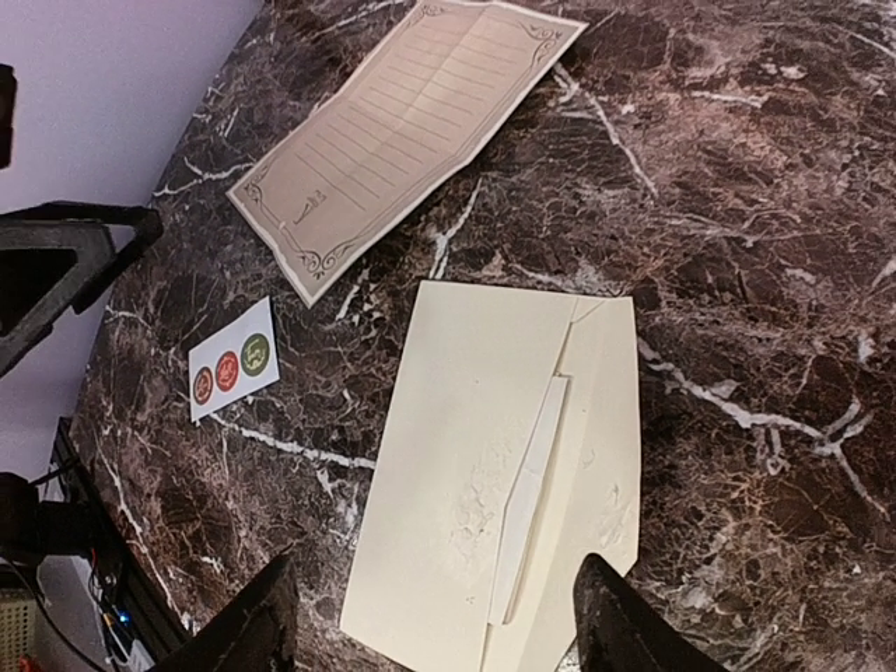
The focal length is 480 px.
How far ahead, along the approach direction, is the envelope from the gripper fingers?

4.9in

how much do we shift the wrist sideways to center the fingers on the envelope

right: 0.8in

